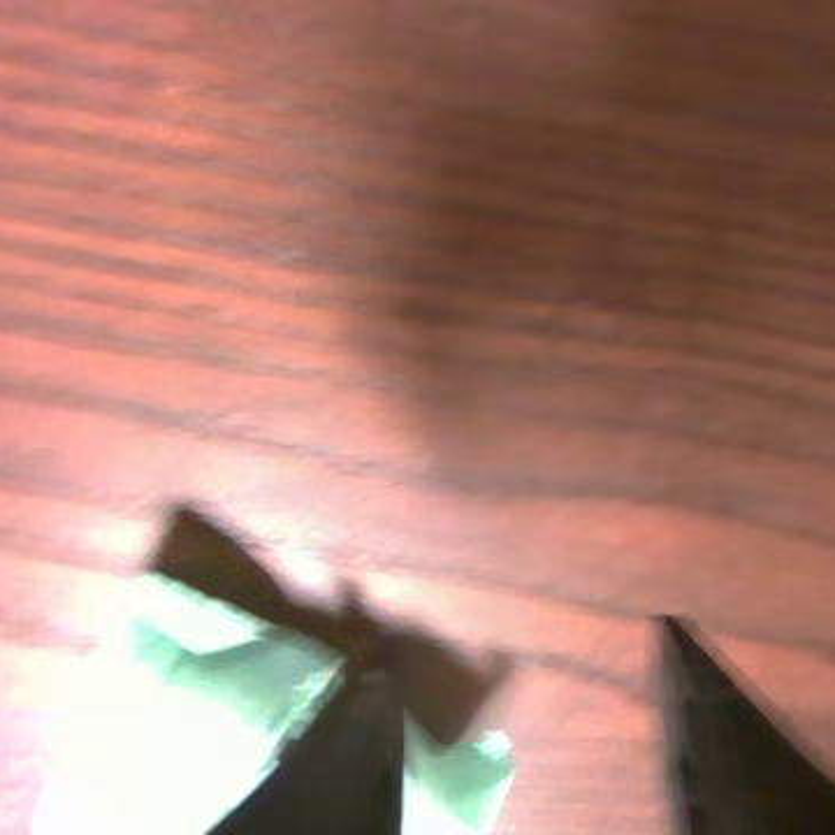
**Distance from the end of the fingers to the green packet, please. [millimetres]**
about 81 mm

